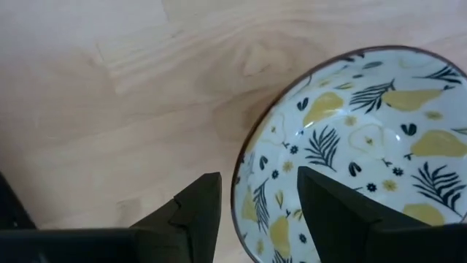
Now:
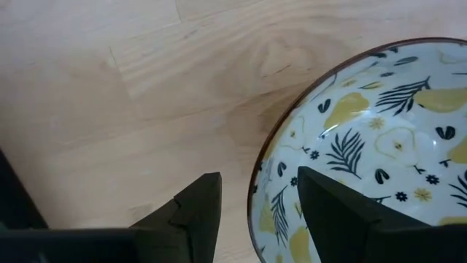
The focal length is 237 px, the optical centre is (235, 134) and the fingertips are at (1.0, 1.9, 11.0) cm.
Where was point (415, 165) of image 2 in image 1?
[383, 158]
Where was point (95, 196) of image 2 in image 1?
[81, 192]
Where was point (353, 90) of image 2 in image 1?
[328, 90]
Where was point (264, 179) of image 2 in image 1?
[246, 171]
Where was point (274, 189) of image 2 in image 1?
[256, 181]
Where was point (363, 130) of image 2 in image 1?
[338, 126]
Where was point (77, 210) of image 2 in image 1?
[63, 206]
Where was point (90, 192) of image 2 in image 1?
[76, 187]
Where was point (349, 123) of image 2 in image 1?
[325, 120]
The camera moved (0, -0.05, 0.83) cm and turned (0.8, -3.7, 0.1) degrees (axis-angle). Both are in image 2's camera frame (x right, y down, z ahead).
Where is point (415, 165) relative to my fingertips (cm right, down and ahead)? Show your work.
Same point in image 1: (383, 158)
Lens distortion: small
With the camera's turn undone = (383, 158) rotated by (-0.8, 3.7, -0.1) degrees = (406, 162)
Disparity in x = 406 − 415 = -9 px, too small to triangulate
Depth ≈ 13.1 cm
Right of the camera ≈ 10.1 cm
Down from the camera ≈ 1.7 cm
From the fingertips = (right, down, depth) − fingertips = (10.1, 1.7, 13.1) − (1.0, 1.9, 11.0) = (9.1, -0.2, 2.1) cm
Would the fingertips close on that exact spot? no
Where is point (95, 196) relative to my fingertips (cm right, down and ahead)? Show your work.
Same point in image 1: (81, 192)
Lens distortion: small
With the camera's turn undone = (81, 192) rotated by (-0.8, 3.7, -0.1) degrees = (102, 193)
Disparity in x = 102 − 95 = 7 px, too small to triangulate
Depth ≈ 17.6 cm
Right of the camera = (x − centre x) × depth / focal length = (95 − 235) × 17.6 / 237 = -10.4 cm
Down from the camera = (y − centre y) × depth / focal length = (196 − 134) × 17.6 / 237 = 4.6 cm
From the fingertips = (right, down, depth) − fingertips = (-10.4, 4.6, 17.6) − (1.0, 1.9, 11.0) = (-11.4, 2.7, 6.6) cm
Would the fingertips close on that exact spot? no
